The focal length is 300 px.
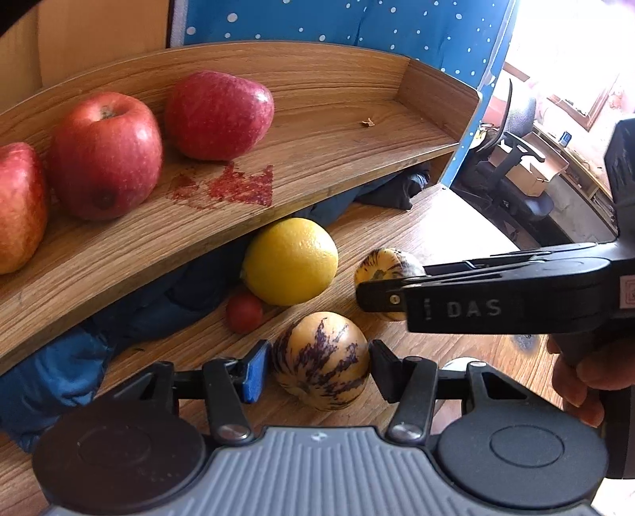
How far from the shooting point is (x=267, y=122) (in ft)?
0.524

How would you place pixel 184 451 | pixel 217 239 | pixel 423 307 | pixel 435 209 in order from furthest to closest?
1. pixel 435 209
2. pixel 217 239
3. pixel 423 307
4. pixel 184 451

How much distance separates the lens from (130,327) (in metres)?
0.141

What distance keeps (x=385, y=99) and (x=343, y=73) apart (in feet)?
0.317

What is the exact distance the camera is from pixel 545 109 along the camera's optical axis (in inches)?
56.23

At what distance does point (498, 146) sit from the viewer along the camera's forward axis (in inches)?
49.07

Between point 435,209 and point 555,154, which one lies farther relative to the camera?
point 555,154

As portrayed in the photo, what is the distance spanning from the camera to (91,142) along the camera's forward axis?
90 mm

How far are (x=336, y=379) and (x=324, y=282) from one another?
0.234 ft

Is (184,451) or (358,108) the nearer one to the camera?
(184,451)

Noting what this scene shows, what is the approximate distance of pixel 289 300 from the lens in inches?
6.97

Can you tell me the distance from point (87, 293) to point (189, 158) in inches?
4.21

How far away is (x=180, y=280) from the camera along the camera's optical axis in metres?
0.159

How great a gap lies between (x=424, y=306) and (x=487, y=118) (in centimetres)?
239.8

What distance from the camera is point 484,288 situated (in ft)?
0.321

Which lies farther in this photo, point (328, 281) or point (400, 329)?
point (400, 329)

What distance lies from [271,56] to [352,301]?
0.202 metres

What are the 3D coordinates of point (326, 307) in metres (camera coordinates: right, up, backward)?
(0.005, -0.023, -0.206)

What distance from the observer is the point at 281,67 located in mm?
195

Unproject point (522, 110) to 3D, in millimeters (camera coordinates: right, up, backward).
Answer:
(1061, 862, -1086)

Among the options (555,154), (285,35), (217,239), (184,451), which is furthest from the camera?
(555,154)

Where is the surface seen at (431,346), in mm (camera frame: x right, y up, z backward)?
(84, -54, -205)

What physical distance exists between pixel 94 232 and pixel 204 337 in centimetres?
9.3
